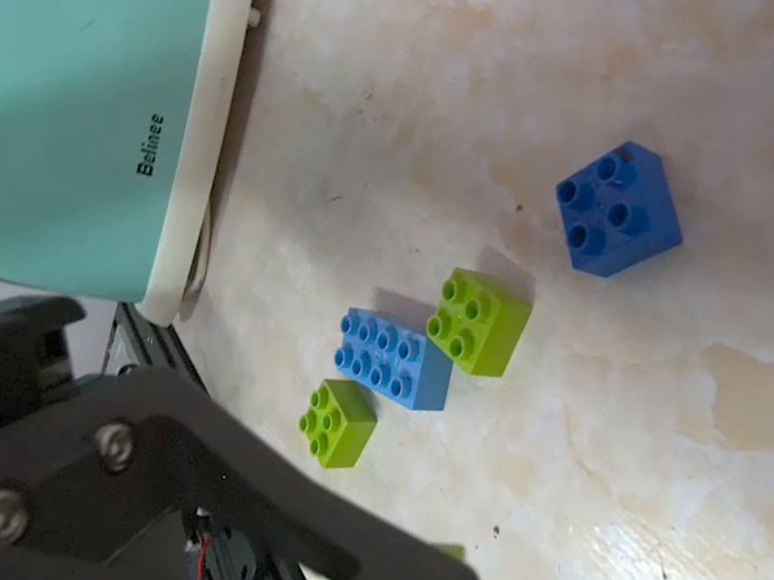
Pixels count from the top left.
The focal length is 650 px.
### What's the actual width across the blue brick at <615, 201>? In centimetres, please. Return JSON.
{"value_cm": 3.6}

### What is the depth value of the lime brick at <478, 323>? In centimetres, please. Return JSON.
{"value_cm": 25.8}

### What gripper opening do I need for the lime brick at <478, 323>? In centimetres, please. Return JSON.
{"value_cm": 3.6}

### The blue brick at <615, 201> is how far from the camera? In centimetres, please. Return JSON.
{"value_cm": 21.5}

